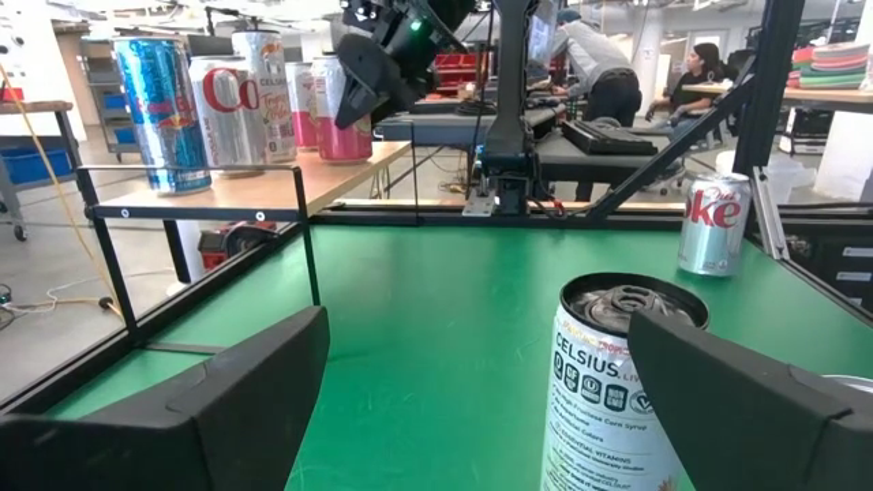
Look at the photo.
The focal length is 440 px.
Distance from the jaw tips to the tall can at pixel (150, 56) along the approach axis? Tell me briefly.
Approx. 30.0 cm.
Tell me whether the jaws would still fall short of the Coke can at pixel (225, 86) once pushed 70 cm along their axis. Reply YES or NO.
NO
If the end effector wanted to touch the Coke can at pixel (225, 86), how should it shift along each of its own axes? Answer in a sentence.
In the tool frame, the offset from the fingertips to the Coke can at pixel (225, 86) is 22.8 cm left, 5.9 cm up and 37.5 cm forward.
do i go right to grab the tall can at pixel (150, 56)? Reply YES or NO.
NO
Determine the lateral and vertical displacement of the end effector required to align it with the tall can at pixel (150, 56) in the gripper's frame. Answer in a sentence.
Move the gripper 25.3 cm left and 8.3 cm up.
